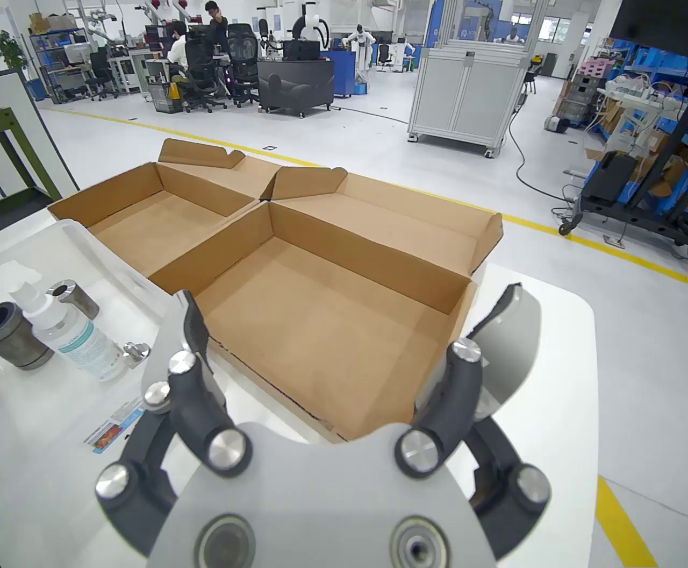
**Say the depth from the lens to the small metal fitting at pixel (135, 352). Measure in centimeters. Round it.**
26 cm

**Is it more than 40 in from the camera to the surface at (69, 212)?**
no

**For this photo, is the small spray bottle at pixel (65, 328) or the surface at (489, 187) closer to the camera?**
the small spray bottle at pixel (65, 328)

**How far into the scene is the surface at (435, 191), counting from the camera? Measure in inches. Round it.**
77 in

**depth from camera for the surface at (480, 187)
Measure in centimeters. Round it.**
207 cm

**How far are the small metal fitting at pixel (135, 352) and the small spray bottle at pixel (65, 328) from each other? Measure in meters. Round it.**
0.06 m

